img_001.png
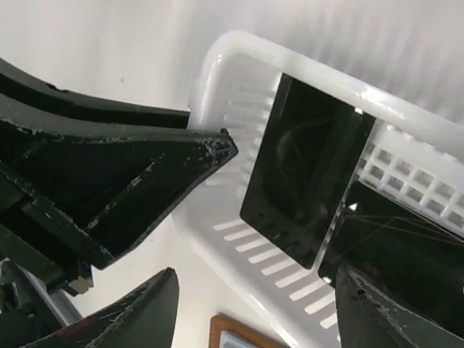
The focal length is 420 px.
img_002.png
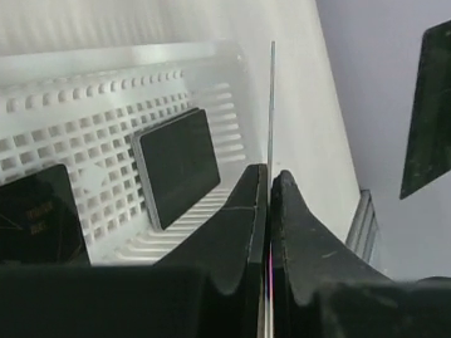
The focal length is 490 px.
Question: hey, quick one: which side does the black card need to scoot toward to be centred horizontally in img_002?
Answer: Right

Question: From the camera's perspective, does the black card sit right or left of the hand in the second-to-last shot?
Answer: Right

